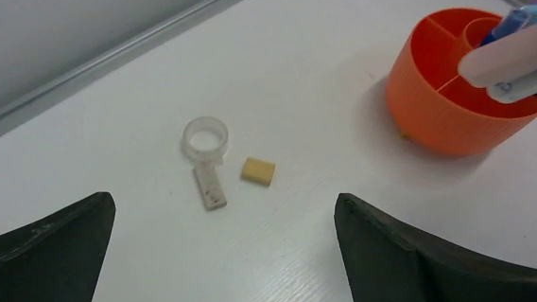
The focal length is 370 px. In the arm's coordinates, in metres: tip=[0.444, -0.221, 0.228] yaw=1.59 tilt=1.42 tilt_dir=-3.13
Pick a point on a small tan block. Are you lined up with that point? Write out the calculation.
Small tan block: pixel (258, 170)
Where the gripper would land, going straight down: (230, 301)
Error right in the image ≈ 0.030 m
Error up in the image ≈ 0.129 m
Image right, in the arm's axes = (cos(yaw), sin(yaw)) = (cos(1.59), sin(1.59)) = (-0.019, 1.000)
Image up, in the arm's axes = (-sin(yaw), cos(yaw)) = (-1.000, -0.019)
Move = error right × image right + error up × image up = 0.030 × (-0.019, 1.000) + 0.129 × (-1.000, -0.019) = (-0.130, 0.028) m
Goal = tip + move = (0.444, -0.221) + (-0.130, 0.028) = (0.314, -0.193) m
Length of the move = √((-0.130)² + 0.028²) = 0.133 m
Lined up (within 0.02 m)? 0.133 ≥ 0.02, so no
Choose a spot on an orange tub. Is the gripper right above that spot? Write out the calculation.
Orange tub: pixel (452, 116)
Where the gripper would land, going straight down: (230, 301)
Error right in the image ≈ 0.213 m
Error up in the image ≈ 0.150 m
Image right, in the arm's axes = (cos(yaw), sin(yaw)) = (cos(1.59), sin(1.59)) = (-0.019, 1.000)
Image up, in the arm's axes = (-sin(yaw), cos(yaw)) = (-1.000, -0.019)
Move = error right × image right + error up × image up = 0.213 × (-0.019, 1.000) + 0.150 × (-1.000, -0.019) = (-0.154, 0.210) m
Goal = tip + move = (0.444, -0.221) + (-0.154, 0.210) = (0.290, -0.011) m
Length of the move = √((-0.154)² + 0.210²) = 0.260 m
Lined up (within 0.02 m)? 0.260 ≥ 0.02, so no
